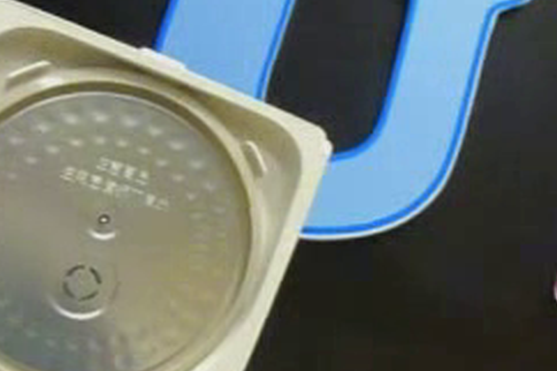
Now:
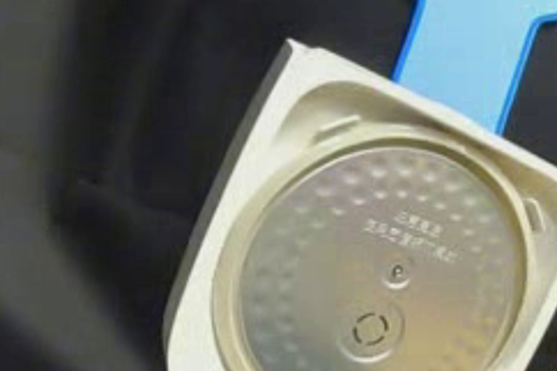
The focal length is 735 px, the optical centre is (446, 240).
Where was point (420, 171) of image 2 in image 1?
[118, 116]
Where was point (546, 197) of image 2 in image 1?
[266, 139]
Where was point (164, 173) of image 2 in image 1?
out of view
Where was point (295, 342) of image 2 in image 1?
[4, 298]
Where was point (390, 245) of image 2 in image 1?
[92, 193]
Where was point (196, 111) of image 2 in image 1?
out of view
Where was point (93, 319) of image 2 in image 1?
out of view
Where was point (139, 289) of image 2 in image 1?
out of view
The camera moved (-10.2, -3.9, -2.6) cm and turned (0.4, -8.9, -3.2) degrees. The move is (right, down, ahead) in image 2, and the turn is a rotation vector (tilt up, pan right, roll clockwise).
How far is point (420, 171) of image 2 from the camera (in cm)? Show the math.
Same point in image 1: (118, 116)
Lens distortion: too large to triangulate
Depth by eye ≈ 42.6 cm
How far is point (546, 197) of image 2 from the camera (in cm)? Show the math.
Same point in image 1: (266, 139)
Lens distortion: too large to triangulate
Depth by eye ≈ 47.6 cm
